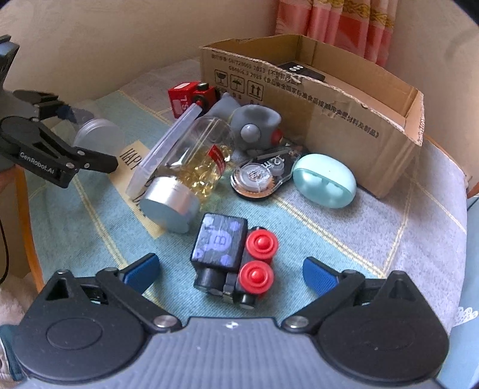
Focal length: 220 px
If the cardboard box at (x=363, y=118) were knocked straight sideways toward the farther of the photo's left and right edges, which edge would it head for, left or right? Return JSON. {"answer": "left"}
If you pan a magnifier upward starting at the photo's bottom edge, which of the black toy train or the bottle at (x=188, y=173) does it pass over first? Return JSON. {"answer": "the black toy train"}
